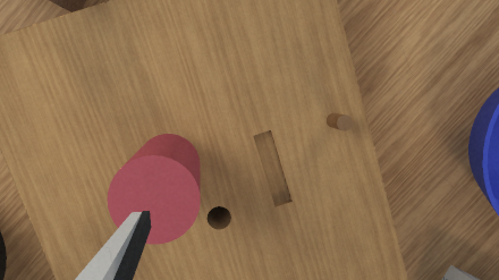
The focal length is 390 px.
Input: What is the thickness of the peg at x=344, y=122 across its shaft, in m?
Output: 0.008 m
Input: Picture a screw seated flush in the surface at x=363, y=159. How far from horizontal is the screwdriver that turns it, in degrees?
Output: 90 degrees
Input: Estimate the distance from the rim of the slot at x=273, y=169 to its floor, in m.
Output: 0.004 m
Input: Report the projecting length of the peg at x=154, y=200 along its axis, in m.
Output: 0.065 m
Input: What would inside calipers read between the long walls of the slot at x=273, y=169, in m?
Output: 0.010 m
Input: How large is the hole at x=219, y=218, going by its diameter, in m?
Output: 0.013 m
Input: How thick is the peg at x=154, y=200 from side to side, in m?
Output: 0.032 m
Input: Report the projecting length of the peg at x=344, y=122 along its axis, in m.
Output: 0.016 m
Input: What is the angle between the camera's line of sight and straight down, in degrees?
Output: 10 degrees
